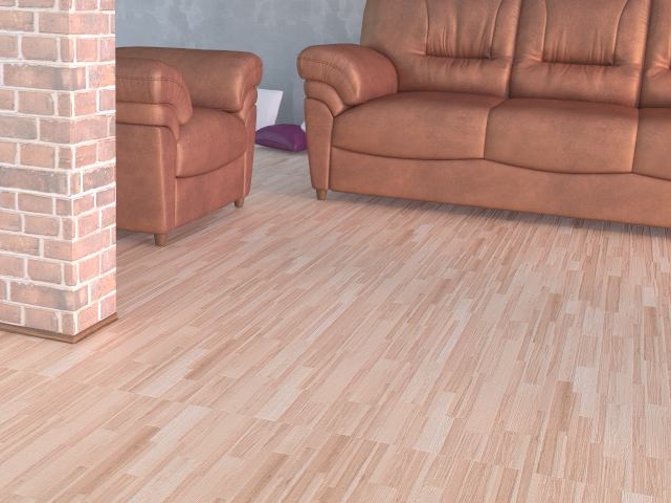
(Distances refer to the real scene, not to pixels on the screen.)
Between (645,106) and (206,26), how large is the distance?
113 inches

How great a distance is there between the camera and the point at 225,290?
2.69 metres

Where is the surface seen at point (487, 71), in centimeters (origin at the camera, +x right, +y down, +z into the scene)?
(69, -82, 425)

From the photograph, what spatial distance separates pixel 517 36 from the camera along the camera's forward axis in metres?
4.29

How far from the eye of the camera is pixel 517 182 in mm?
3720

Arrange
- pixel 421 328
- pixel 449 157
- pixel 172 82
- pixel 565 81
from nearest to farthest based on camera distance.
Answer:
pixel 421 328
pixel 172 82
pixel 449 157
pixel 565 81

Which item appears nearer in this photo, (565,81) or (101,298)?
(101,298)

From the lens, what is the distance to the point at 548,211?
3713 millimetres

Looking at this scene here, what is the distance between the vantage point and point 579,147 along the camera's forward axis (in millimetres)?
3600

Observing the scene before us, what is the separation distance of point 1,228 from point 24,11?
0.52 metres

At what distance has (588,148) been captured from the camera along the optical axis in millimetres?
3592

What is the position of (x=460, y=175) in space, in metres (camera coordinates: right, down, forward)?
(0.50, -0.31, 3.78)

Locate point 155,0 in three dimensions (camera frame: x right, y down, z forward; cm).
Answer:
(-115, -161, 587)

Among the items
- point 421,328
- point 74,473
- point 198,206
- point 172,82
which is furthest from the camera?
point 198,206

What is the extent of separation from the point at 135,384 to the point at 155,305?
54 centimetres

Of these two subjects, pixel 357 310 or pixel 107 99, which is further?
pixel 357 310

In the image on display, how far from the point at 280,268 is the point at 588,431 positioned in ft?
4.17

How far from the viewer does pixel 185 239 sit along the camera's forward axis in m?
3.24

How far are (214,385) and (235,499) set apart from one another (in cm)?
48

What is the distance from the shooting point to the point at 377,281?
113 inches

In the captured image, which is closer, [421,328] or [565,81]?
[421,328]

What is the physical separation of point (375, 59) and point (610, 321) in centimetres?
199

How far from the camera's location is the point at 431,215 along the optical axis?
3836 millimetres
